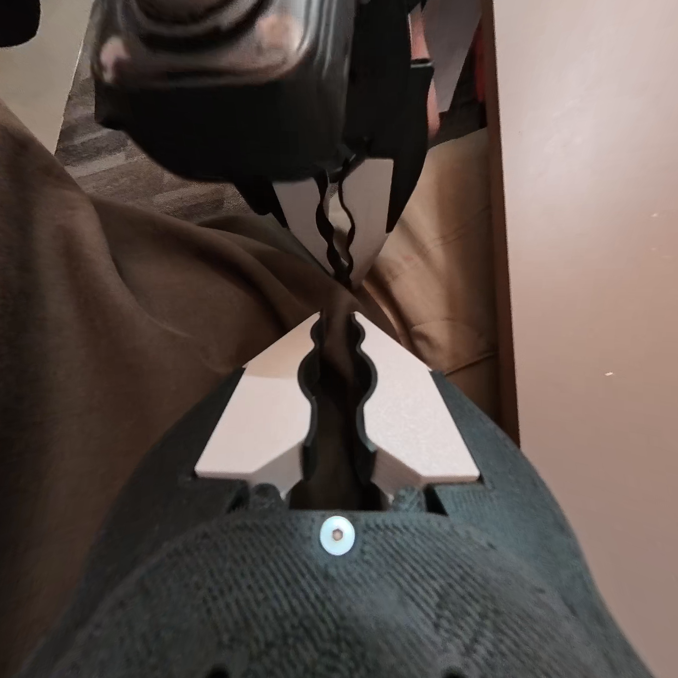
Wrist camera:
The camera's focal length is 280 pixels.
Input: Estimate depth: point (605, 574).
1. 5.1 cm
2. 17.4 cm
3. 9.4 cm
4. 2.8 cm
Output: 3.
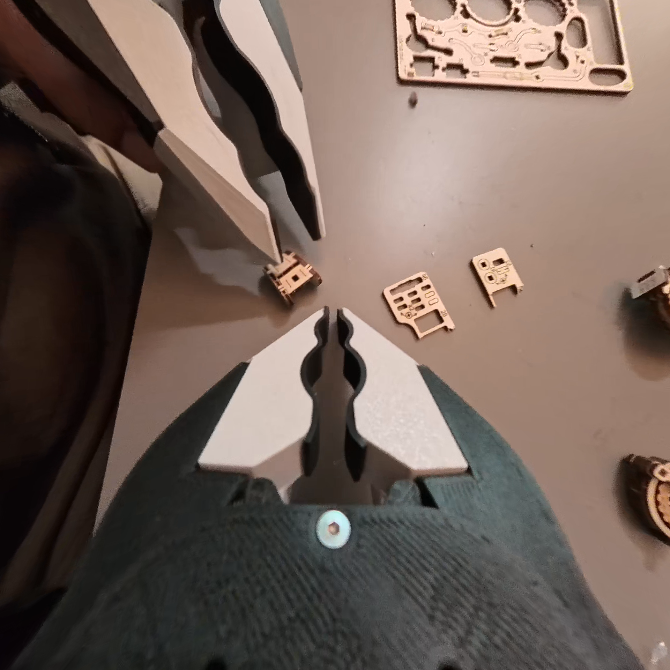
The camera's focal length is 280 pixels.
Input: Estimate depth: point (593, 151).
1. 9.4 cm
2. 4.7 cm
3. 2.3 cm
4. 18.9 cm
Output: 4.
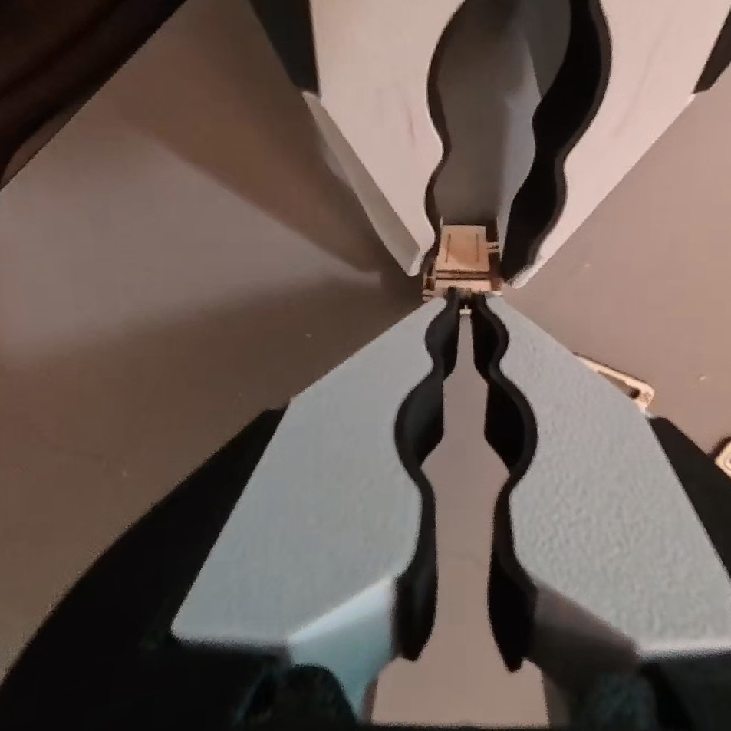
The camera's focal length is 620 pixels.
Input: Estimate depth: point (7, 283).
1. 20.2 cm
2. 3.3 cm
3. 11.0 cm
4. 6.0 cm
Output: 1.
